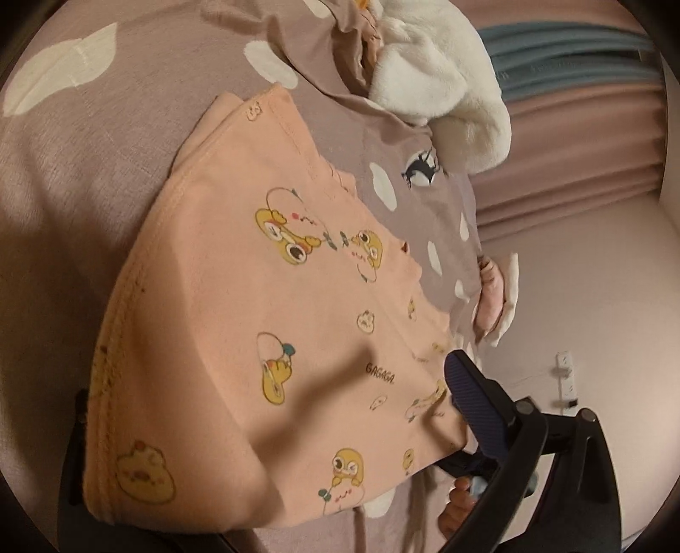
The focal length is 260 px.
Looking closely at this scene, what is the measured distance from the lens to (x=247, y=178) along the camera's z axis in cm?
10.6

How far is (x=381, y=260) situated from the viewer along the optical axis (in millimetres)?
212

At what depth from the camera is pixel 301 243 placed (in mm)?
119

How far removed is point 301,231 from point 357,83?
30.4 centimetres

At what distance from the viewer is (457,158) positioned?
423 mm

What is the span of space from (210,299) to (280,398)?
0.045 m

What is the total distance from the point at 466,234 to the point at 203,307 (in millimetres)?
574

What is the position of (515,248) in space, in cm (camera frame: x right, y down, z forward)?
(111.5, -18.8, 137.7)

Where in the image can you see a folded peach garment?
(264, 323)

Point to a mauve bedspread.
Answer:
(106,178)

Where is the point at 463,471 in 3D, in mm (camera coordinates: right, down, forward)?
(133, 210, 201)

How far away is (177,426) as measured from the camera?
0.163ft

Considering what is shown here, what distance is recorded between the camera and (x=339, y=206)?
0.595 ft

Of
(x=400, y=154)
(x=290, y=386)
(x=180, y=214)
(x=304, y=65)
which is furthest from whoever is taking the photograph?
(x=400, y=154)

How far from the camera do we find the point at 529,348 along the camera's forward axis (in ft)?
3.381

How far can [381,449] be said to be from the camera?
0.479 feet

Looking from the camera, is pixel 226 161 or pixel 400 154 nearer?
pixel 226 161

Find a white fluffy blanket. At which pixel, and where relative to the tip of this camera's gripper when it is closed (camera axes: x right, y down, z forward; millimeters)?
[442, 76], offset (158, -344, 158)

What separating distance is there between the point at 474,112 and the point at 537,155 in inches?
41.98

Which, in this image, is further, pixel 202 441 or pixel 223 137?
pixel 223 137
